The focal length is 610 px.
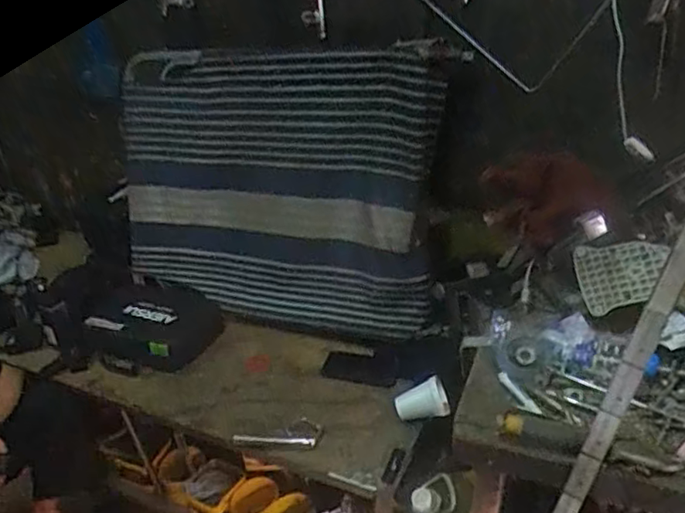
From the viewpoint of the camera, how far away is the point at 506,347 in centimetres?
93.2

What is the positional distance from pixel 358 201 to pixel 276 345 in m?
0.416

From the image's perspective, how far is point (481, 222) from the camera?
1424 millimetres

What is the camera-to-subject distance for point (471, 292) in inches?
44.31

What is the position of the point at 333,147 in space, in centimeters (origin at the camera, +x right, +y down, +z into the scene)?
(-2.0, -24.0, 134.5)

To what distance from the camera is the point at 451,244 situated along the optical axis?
4.851 feet

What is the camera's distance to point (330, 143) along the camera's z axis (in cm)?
133.9

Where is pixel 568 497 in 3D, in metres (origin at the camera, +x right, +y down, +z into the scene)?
(0.283, 0.302, 0.761)

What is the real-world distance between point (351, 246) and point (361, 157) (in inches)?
7.74

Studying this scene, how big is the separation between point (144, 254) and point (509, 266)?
36.20 inches

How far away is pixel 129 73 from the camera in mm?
1418

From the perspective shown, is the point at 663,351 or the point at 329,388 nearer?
the point at 663,351

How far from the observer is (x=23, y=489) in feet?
4.835

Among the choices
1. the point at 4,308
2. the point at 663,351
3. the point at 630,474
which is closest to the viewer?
the point at 630,474

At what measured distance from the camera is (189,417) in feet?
4.220

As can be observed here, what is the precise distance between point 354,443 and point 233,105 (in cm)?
76.9

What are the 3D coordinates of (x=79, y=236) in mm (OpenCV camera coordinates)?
(-823, -64, 1903)

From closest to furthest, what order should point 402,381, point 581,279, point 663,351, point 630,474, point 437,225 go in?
1. point 630,474
2. point 663,351
3. point 581,279
4. point 402,381
5. point 437,225

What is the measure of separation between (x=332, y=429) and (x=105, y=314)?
643 mm

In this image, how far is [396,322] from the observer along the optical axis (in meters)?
1.380

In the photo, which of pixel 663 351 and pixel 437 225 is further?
pixel 437 225

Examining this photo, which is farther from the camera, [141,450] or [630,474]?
[141,450]

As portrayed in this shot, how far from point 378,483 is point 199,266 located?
724 mm
